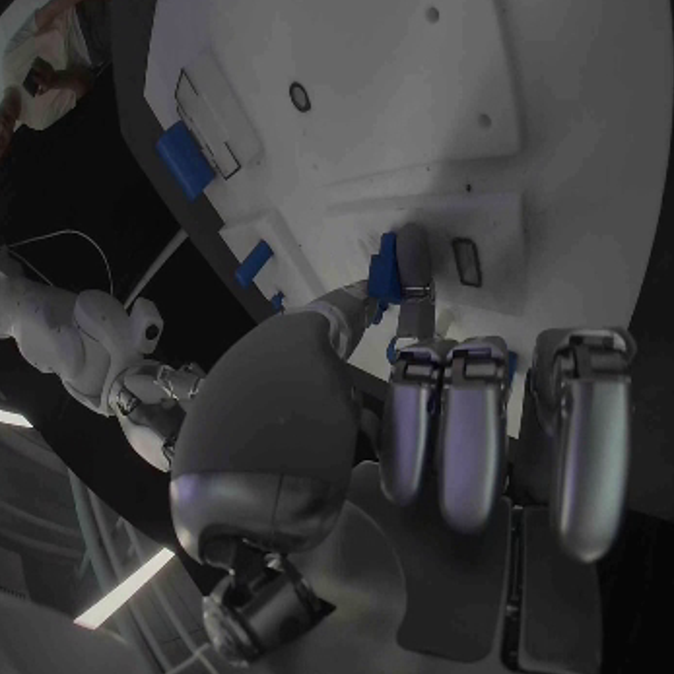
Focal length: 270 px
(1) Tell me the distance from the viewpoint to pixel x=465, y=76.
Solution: 57 mm
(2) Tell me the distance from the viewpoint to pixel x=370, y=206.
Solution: 130 mm
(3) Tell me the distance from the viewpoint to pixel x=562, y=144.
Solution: 54 mm
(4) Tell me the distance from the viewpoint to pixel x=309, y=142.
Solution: 120 mm
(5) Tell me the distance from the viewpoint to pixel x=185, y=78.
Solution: 121 mm
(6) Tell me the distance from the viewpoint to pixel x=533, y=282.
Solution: 97 mm
